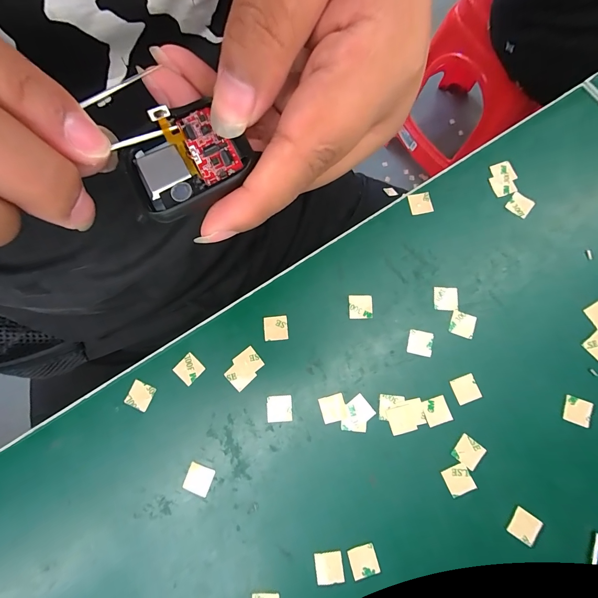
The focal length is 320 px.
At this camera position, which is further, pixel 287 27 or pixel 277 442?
pixel 277 442

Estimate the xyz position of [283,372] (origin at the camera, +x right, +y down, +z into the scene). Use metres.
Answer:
(-0.010, 0.047, 0.203)

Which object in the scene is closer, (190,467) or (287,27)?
(287,27)

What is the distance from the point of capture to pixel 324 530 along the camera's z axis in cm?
18.5

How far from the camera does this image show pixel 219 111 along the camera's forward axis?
4.23 inches

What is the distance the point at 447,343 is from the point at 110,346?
0.894 ft

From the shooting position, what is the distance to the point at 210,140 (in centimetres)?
11.3

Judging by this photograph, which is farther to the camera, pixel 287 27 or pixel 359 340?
pixel 359 340

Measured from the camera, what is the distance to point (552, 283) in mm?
213

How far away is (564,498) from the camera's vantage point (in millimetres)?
186

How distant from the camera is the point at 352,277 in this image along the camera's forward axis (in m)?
0.213

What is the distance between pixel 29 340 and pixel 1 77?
249 mm

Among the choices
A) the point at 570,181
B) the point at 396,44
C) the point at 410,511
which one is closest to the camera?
the point at 396,44

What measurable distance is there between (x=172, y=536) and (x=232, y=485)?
4.4 centimetres

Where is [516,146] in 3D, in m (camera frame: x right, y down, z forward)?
(0.156, -0.109, 0.228)

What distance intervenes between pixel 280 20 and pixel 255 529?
23.6cm

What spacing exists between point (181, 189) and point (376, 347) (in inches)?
5.83

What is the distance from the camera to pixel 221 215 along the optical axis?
109mm

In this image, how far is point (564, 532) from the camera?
7.13 inches

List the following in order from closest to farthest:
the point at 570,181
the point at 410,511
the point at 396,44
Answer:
the point at 396,44 → the point at 410,511 → the point at 570,181

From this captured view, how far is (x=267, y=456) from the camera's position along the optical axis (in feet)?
0.632

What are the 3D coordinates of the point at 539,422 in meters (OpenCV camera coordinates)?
(0.147, 0.076, 0.194)

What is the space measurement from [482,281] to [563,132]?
0.445 feet
